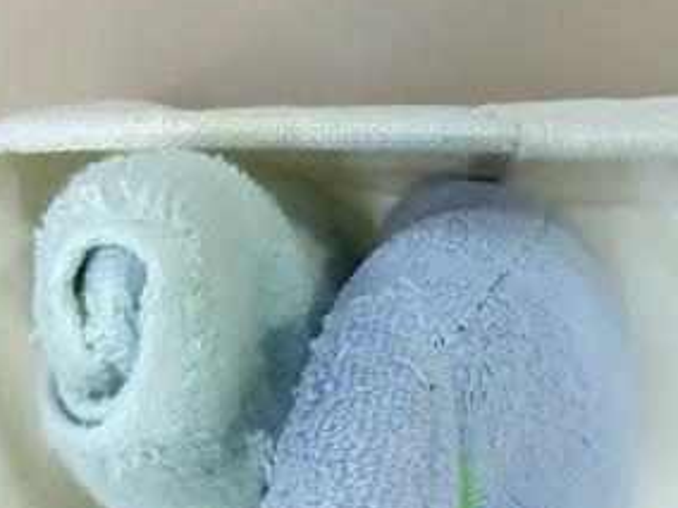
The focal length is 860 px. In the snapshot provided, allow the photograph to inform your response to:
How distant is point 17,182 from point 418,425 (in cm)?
12.8

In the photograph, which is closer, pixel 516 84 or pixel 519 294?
pixel 519 294

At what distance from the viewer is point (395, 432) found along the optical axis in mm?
108

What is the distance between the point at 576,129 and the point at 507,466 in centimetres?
7.1

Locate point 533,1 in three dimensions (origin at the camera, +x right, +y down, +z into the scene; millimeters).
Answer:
(68, -89, 291)

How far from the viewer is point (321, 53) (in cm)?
29.9

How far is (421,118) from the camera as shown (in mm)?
175

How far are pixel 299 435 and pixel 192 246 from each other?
4.7cm

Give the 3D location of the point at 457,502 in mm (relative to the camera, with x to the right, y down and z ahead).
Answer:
(15, 33, 112)

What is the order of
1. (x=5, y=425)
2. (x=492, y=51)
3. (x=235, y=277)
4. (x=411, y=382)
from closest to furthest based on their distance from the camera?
(x=411, y=382) < (x=235, y=277) < (x=5, y=425) < (x=492, y=51)

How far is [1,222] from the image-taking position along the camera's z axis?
7.81 inches

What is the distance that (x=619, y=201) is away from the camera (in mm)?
289

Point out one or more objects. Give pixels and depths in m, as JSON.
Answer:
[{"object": "mint green towel", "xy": [165, 344], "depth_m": 0.143}, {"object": "periwinkle blue towel", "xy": [440, 432], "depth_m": 0.116}]

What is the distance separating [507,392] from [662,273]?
0.552 ft

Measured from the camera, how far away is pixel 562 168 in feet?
0.93

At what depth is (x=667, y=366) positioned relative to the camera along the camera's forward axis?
0.30 meters

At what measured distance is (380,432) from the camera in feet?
0.35

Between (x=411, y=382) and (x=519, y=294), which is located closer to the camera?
(x=411, y=382)
